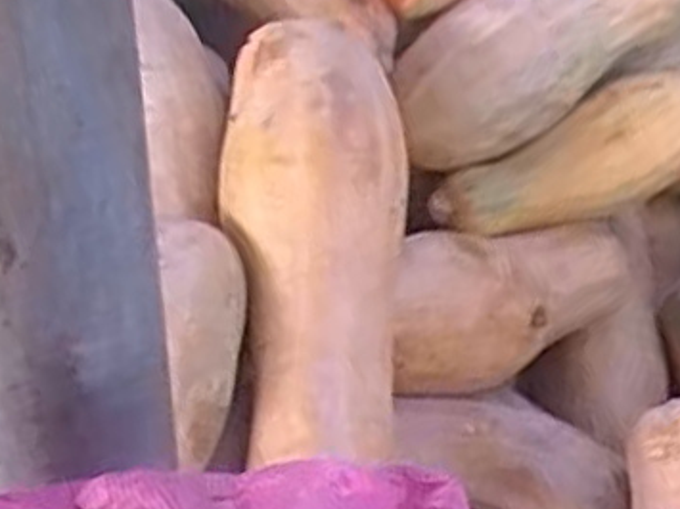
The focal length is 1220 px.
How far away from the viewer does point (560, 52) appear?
39.36 inches

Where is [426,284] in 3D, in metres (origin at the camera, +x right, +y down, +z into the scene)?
(0.063, 0.022, 0.894)

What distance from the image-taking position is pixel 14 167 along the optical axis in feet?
0.926

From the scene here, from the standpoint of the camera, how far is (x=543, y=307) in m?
0.947

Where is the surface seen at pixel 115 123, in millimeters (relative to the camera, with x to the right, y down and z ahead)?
(-53, -31, 288)

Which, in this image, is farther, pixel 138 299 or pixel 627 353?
pixel 627 353

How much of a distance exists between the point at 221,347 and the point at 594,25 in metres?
0.449

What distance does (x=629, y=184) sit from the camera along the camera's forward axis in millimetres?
1026

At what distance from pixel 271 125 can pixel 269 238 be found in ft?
0.259

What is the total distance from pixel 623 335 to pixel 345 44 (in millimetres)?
405

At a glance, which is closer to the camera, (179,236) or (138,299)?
(138,299)

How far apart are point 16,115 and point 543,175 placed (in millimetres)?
775

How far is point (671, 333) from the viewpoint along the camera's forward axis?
110.7 cm

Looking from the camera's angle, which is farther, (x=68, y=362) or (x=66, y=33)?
(x=68, y=362)

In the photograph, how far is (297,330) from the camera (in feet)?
2.626

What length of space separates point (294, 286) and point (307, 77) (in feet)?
0.456

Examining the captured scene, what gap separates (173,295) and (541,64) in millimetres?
412

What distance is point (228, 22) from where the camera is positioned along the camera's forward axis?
1089mm

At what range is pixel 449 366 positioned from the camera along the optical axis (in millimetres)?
901

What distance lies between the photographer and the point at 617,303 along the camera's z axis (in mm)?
1049

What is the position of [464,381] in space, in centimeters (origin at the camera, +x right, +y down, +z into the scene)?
(9.5, 9.7, 92.8)

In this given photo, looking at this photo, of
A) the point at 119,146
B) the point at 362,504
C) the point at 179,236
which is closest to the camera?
the point at 362,504

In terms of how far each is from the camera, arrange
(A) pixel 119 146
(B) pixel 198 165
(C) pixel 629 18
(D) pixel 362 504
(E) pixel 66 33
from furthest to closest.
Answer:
(C) pixel 629 18 → (B) pixel 198 165 → (A) pixel 119 146 → (E) pixel 66 33 → (D) pixel 362 504
